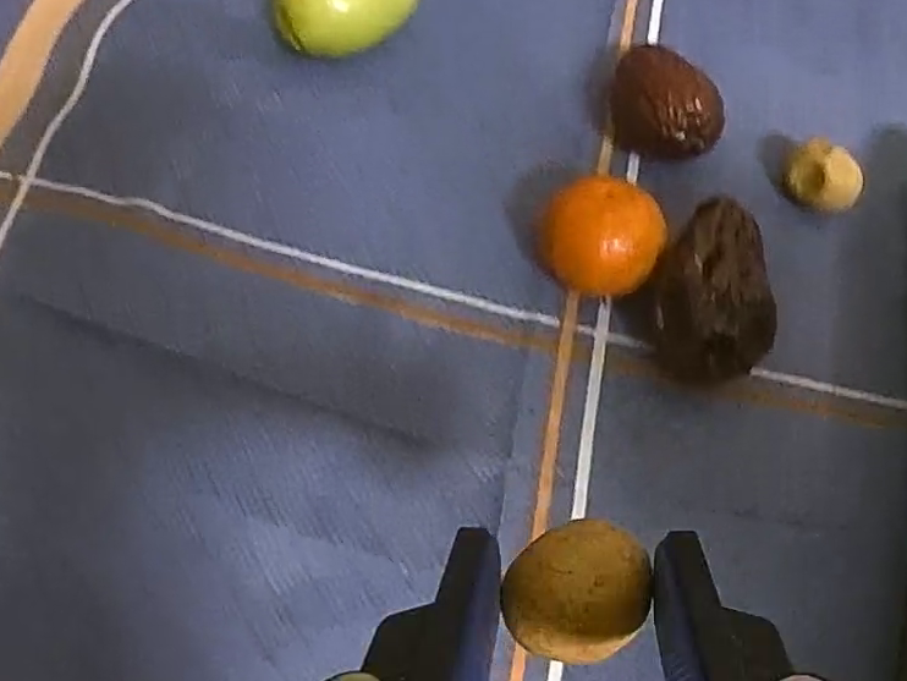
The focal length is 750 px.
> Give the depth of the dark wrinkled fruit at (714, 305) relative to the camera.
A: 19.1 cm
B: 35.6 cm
A
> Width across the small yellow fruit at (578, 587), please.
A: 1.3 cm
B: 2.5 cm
B
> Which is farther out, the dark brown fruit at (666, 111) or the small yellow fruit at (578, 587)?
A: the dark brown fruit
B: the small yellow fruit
A
